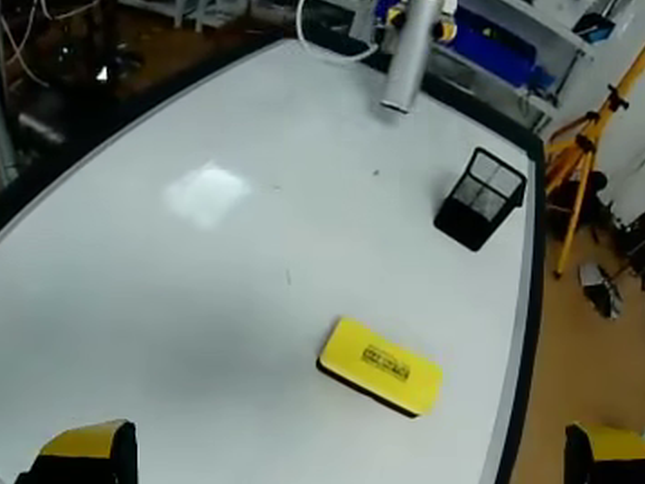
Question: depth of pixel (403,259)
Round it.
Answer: 43 centimetres

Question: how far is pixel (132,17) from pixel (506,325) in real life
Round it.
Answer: 330 centimetres

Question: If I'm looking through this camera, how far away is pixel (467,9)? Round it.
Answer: 189 centimetres

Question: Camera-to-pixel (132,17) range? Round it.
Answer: 242 centimetres

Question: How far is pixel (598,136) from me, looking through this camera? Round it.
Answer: 148 centimetres

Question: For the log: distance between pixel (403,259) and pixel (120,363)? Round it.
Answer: 32 centimetres

